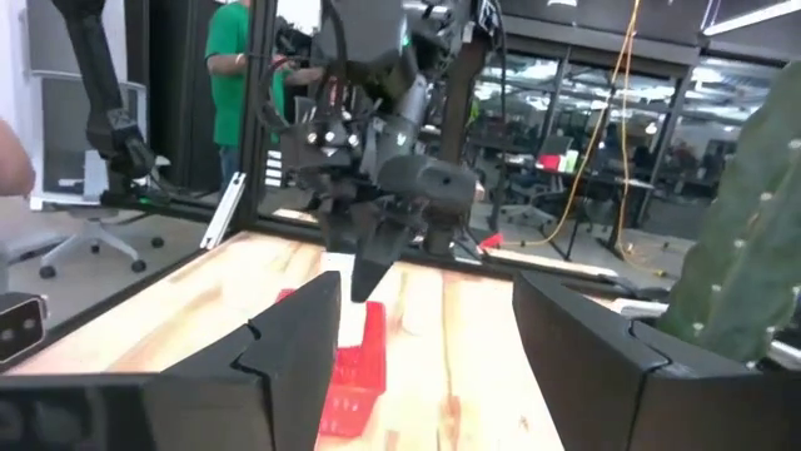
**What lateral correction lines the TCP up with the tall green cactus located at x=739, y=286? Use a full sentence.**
The sideways correction needed to align the end effector with the tall green cactus located at x=739, y=286 is 202 mm to the right.

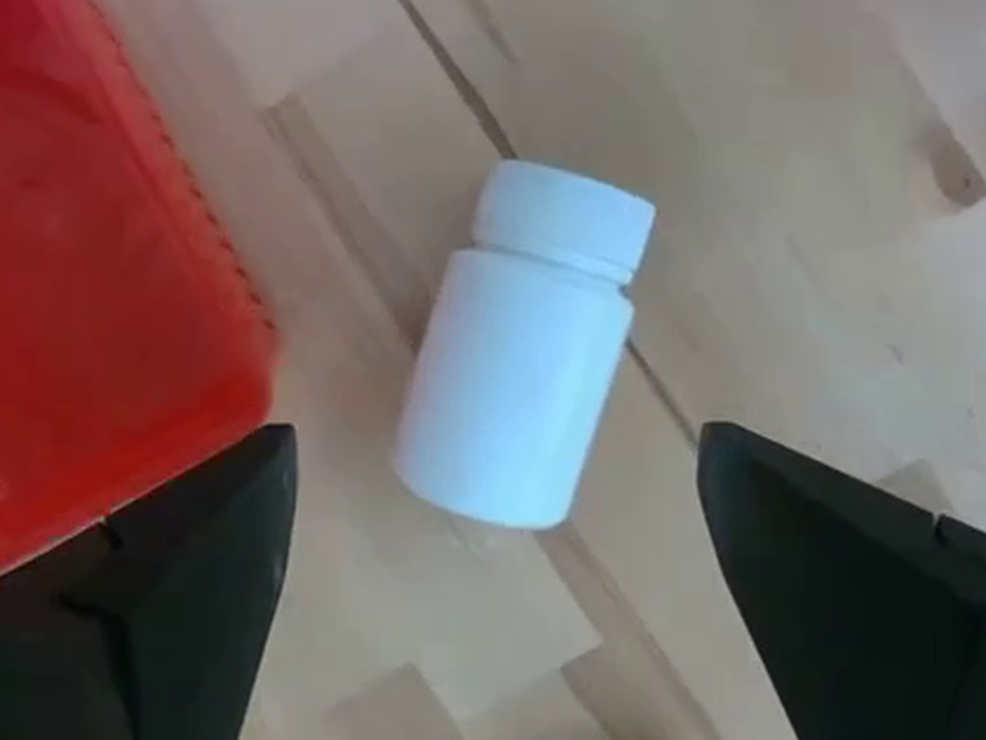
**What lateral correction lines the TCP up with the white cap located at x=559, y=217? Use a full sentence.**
The sideways correction needed to align the end effector with the white cap located at x=559, y=217 is 11 mm to the right.

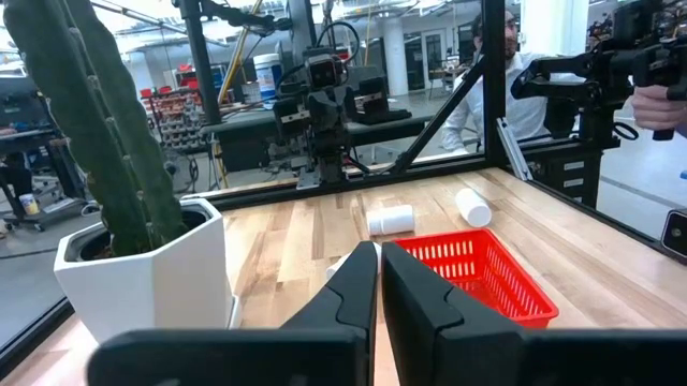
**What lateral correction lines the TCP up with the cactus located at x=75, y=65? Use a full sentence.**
The sideways correction needed to align the end effector with the cactus located at x=75, y=65 is 211 mm to the left.

